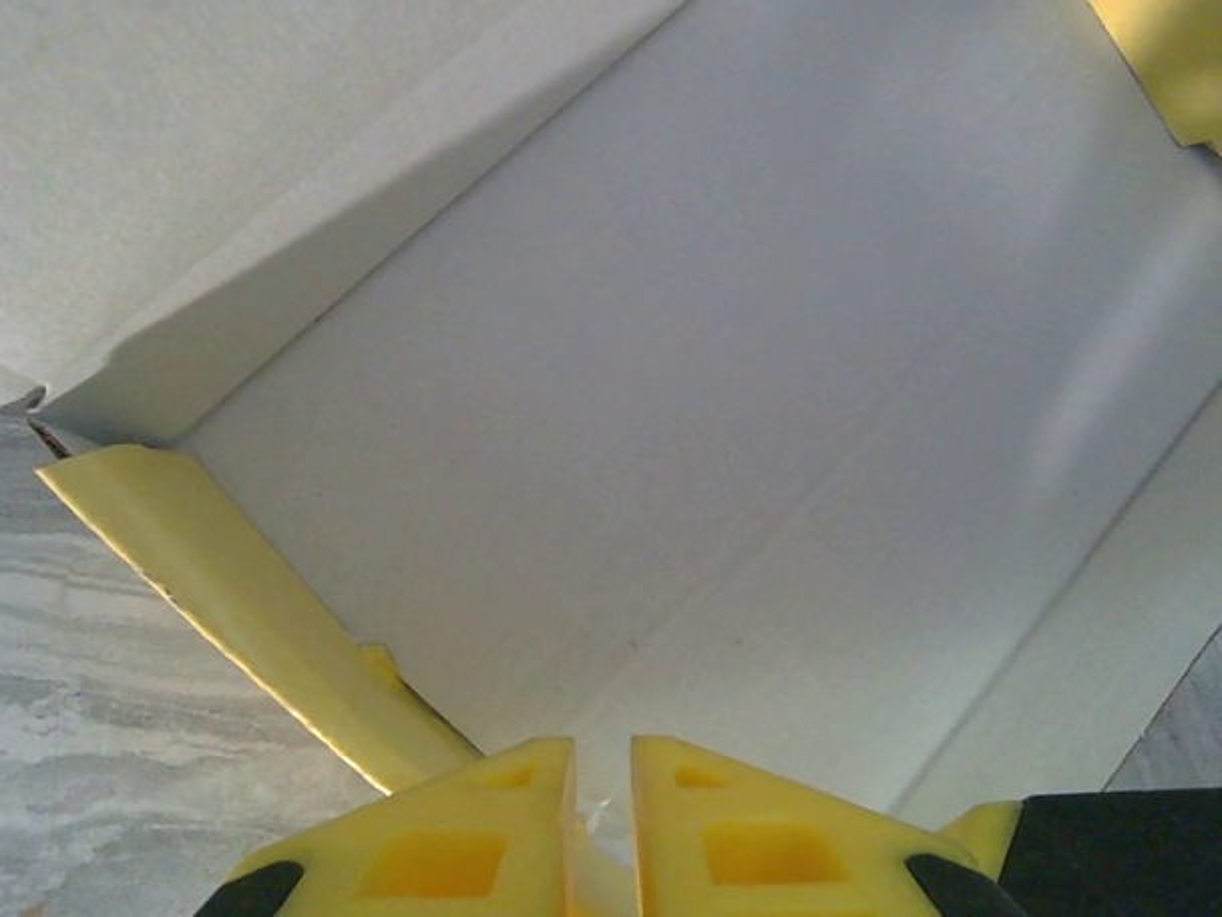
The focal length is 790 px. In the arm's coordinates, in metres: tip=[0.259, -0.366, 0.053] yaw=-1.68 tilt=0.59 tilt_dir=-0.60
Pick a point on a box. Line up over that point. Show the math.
Box: at (746, 433)
Going straight down, the gripper lands at: (534, 716)
Offset right in the image ~ 0.037 m
Offset up in the image ~ 0.046 m
Image right, in the arm's axes = (cos(yaw), sin(yaw)) = (cos(-1.68), sin(-1.68)) = (-0.109, -0.994)
Image up, in the arm's axes = (-sin(yaw), cos(yaw)) = (0.994, -0.109)
Move = offset right * image right + offset up * image up = 0.037 * (-0.109, -0.994) + 0.046 * (0.994, -0.109) = (0.042, -0.042) m
New position = tip + move = (0.259, -0.366) + (0.042, -0.042) = (0.301, -0.408) m
Distance to move = sqrt(0.042**2 + (-0.042)**2) = 0.059 m
Lined up to begin with (within 0.02 m)? 0.059 >= 0.02, so no
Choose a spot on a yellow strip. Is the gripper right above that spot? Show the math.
Yellow strip: at (147, 501)
Going straight down, the gripper lands at: (534, 716)
Offset right in the image ~ -0.056 m
Offset up in the image ~ 0.033 m
Image right, in the arm's axes = (cos(yaw), sin(yaw)) = (cos(-1.68), sin(-1.68)) = (-0.109, -0.994)
Image up, in the arm's axes = (-sin(yaw), cos(yaw)) = (0.994, -0.109)
Move = offset right * image right + offset up * image up = -0.056 * (-0.109, -0.994) + 0.033 * (0.994, -0.109) = (0.039, 0.052) m
New position = tip + move = (0.259, -0.366) + (0.039, 0.052) = (0.298, -0.314) m
Distance to move = sqrt(0.039**2 + 0.052**2) = 0.065 m
Lined up (within 0.02 m)? 0.065 >= 0.02, so no
